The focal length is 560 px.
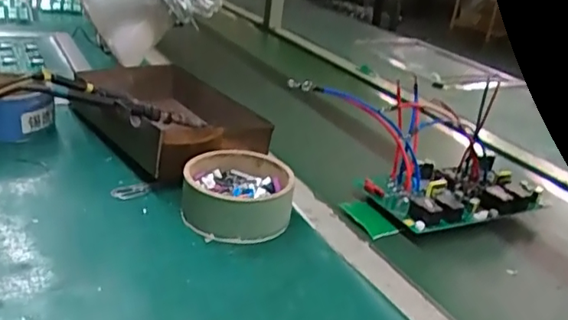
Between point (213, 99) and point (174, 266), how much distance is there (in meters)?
0.32

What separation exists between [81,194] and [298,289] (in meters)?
0.29

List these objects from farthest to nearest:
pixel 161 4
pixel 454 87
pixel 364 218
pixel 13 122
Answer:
pixel 454 87 > pixel 161 4 > pixel 13 122 > pixel 364 218

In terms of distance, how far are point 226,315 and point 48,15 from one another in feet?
4.06

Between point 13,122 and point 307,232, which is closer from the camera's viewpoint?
point 307,232

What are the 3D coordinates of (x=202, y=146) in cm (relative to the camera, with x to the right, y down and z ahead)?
(-10.1, -1.7, 69.6)

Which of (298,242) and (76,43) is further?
(76,43)

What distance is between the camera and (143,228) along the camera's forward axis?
603 millimetres

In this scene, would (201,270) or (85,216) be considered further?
(85,216)

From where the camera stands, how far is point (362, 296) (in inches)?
20.69

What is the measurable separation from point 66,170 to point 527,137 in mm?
776

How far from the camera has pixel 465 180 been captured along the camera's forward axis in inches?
30.98

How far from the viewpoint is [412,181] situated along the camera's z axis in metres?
0.71

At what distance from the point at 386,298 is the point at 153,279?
218 millimetres

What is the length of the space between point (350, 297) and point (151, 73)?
0.52 m

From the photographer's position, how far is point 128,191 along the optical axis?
664 mm

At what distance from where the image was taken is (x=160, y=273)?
530 millimetres

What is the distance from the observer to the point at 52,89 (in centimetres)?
73.7

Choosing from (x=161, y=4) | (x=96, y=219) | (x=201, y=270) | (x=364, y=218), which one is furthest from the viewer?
(x=161, y=4)

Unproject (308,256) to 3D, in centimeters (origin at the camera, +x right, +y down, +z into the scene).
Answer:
(2.6, 10.0, 58.5)

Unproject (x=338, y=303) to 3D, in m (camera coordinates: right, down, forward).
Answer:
(0.050, 0.131, 0.511)

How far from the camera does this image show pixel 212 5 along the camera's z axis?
1.01m

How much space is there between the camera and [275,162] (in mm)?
682
